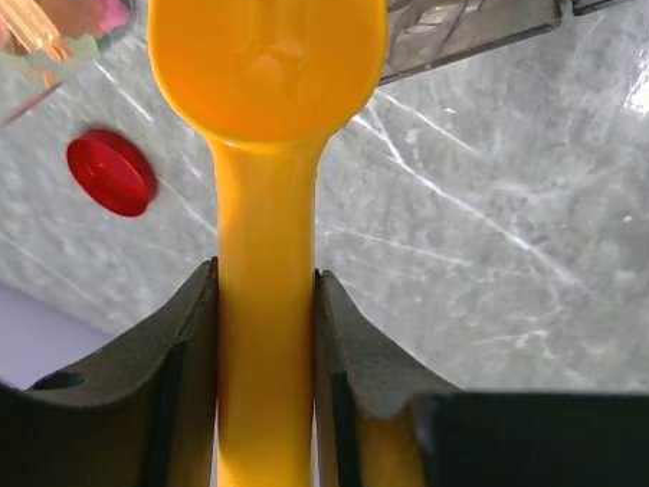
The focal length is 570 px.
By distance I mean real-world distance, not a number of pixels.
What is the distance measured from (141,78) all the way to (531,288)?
0.24m

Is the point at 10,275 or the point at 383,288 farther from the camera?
the point at 10,275

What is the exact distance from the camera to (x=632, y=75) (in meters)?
0.20

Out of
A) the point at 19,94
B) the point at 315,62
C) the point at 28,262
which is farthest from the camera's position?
the point at 28,262

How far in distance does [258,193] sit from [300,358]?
0.04 metres

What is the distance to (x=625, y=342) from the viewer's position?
300mm

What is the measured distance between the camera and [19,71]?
22.5 cm

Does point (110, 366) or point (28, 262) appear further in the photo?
point (28, 262)

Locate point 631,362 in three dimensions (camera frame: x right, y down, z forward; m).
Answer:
(0.162, 0.063, 0.309)

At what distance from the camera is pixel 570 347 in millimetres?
319

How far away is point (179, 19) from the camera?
0.391 feet

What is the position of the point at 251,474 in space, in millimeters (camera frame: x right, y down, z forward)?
(-17, 52, 129)

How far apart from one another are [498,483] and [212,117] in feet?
0.34

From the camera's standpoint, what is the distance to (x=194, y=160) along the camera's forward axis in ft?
1.09

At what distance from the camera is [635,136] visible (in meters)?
0.22

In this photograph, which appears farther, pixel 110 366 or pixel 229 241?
pixel 229 241

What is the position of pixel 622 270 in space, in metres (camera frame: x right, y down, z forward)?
(0.138, 0.012, 0.268)

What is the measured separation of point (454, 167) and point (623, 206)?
7.3 cm

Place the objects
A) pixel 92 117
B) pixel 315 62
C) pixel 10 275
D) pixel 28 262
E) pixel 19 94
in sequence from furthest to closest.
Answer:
pixel 10 275, pixel 28 262, pixel 92 117, pixel 19 94, pixel 315 62

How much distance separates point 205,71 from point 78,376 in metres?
0.07

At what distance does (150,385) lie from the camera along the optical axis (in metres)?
0.07

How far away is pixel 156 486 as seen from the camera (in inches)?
2.72

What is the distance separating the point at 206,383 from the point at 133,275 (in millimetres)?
386
